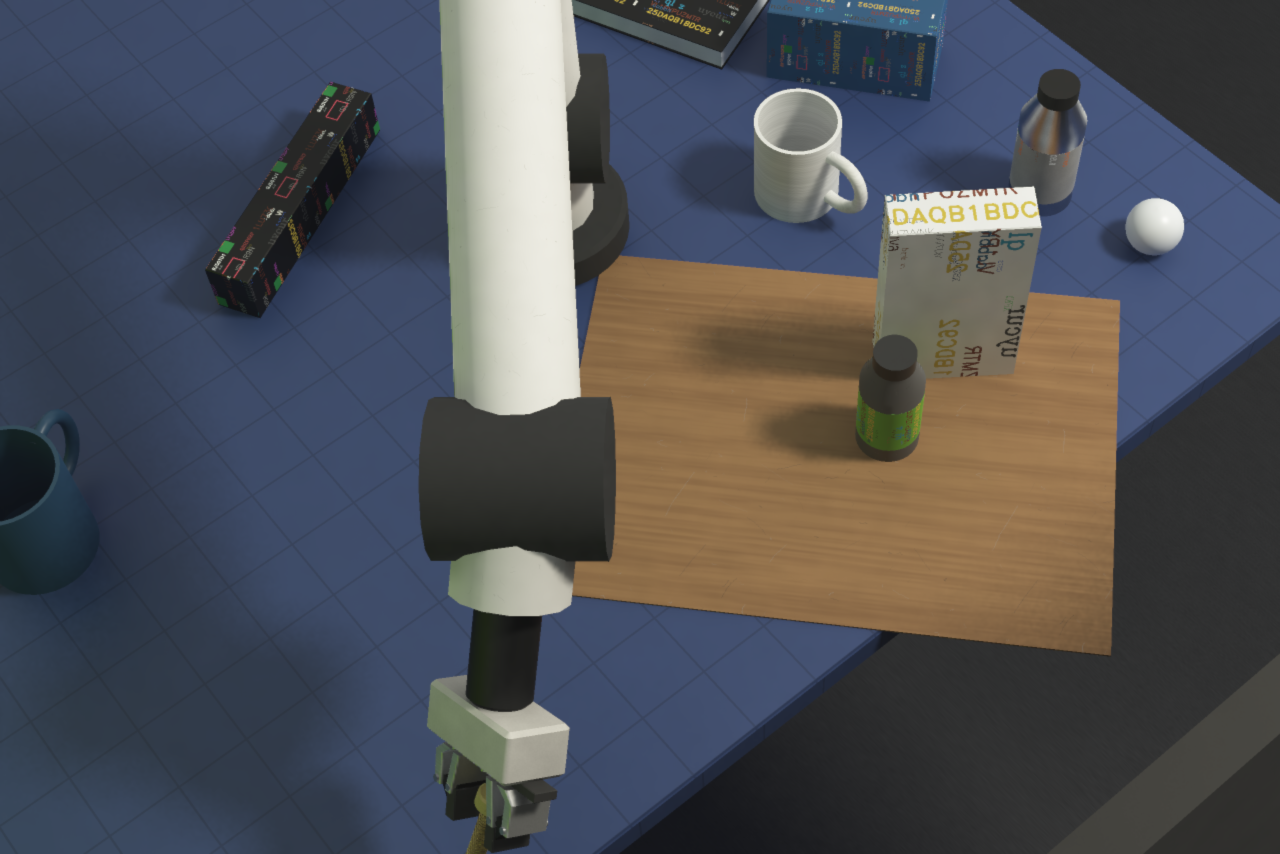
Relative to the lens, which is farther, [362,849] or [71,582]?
[71,582]

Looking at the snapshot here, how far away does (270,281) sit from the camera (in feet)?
4.906

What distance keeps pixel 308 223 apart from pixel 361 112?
0.103m

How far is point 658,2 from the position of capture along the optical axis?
64.27 inches

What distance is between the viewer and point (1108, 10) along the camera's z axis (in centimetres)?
290.9

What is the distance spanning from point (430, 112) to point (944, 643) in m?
1.057

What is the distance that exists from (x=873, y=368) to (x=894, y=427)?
0.052 metres

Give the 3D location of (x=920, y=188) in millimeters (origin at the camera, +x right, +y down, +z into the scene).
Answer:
(220, -187, 1536)

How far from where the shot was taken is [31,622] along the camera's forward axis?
53.69 inches

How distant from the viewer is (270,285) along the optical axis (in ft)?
4.912

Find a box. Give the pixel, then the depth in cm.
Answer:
(293, 200), 150.3 cm

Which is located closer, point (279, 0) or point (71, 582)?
point (71, 582)

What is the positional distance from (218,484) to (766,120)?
49.6 cm

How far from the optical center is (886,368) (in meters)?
1.317

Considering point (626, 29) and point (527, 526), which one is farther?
point (626, 29)

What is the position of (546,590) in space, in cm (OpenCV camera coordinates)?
(-5.3, 9.2, 109.9)

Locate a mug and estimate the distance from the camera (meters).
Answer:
(803, 173), 1.475 meters

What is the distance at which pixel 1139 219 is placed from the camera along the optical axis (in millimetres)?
1462

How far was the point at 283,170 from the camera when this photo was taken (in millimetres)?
1520
